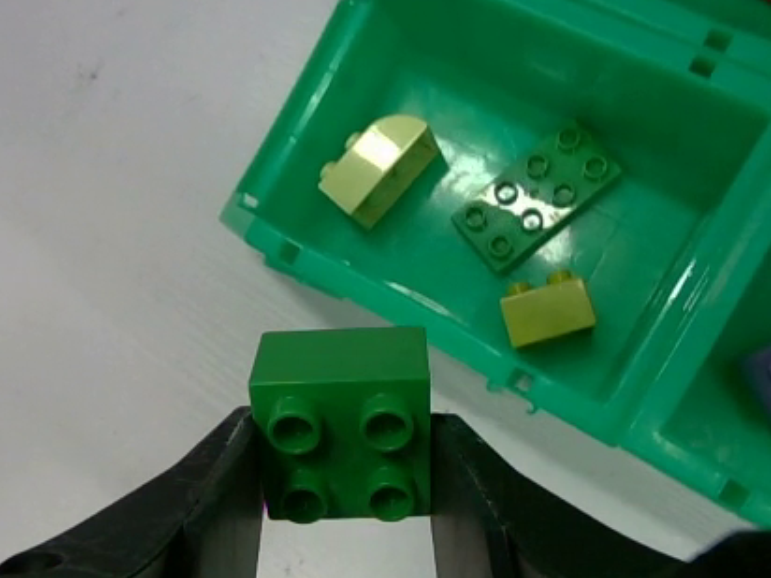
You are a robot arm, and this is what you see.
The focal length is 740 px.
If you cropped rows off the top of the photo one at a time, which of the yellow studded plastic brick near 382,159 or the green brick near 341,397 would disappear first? The yellow studded plastic brick.
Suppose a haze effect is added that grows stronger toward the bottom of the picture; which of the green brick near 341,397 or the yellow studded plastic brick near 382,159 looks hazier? The green brick.
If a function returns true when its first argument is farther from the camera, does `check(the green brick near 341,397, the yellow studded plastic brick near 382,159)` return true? No.
